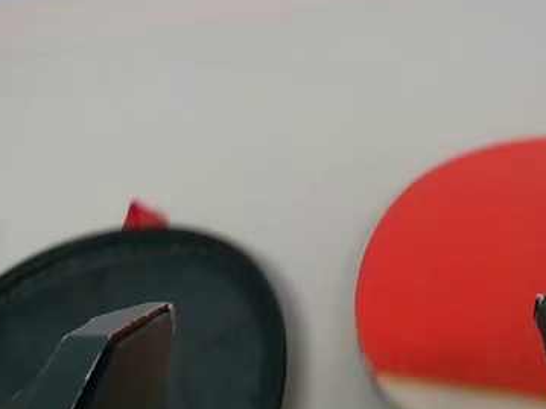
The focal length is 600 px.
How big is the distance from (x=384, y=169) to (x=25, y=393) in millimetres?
216

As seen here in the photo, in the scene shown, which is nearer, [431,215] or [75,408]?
[75,408]

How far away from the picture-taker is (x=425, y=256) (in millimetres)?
218

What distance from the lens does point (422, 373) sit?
0.597 feet

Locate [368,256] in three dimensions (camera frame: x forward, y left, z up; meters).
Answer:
(0.222, -0.036, -0.019)

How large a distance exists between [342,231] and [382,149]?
0.05m

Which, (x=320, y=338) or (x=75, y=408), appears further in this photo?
(x=320, y=338)

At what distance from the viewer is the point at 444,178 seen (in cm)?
24.4

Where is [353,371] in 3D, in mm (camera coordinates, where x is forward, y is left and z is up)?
(194, -27, -55)

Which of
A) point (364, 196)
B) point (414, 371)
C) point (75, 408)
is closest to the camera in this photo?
point (75, 408)

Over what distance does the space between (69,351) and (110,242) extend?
0.683 ft

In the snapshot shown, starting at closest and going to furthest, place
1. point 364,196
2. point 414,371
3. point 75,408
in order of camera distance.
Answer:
point 75,408 < point 414,371 < point 364,196

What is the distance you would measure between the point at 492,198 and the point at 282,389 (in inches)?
4.36

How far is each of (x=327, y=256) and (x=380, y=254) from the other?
0.02 metres

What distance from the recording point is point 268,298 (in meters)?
0.22

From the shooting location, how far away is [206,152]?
0.31m

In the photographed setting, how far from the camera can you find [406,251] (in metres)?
0.22

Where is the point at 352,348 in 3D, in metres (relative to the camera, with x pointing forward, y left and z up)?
(0.201, -0.027, -0.049)

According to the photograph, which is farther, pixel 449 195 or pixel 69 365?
pixel 449 195

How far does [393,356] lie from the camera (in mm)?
188

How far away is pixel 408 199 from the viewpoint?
0.787 feet

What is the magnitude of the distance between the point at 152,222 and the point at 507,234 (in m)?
0.15

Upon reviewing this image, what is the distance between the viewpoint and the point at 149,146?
0.33 metres
